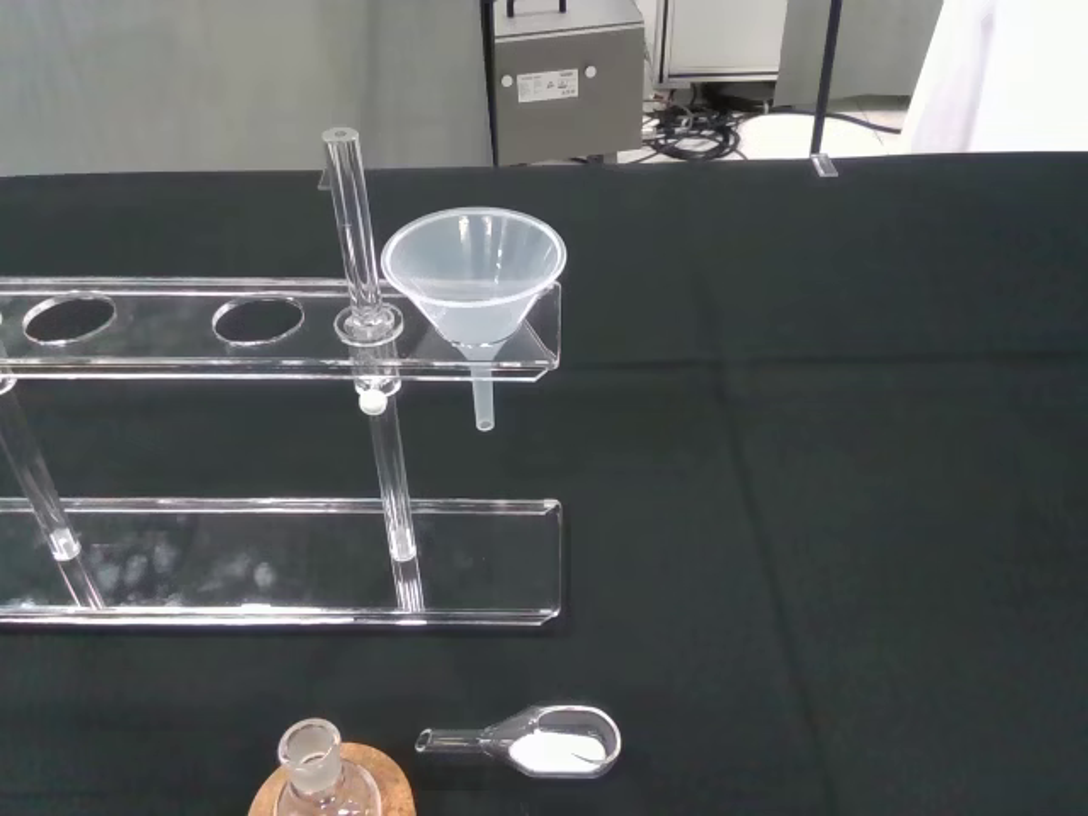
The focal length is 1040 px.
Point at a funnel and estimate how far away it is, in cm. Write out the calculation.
Position in the image: (473, 267)
Opposite edges: (440, 332), (564, 255)
Size in pixels = sqrt((564 - 440)^2 + (332 - 255)^2) = 146 px
Actual size: about 7.1 cm
Distance from the camera = focal length * actual size / size in pixels = 1040 * 7.1 / 146 = 50.6 cm
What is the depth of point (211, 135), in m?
1.638
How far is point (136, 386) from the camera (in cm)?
77.7
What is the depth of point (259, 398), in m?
0.766
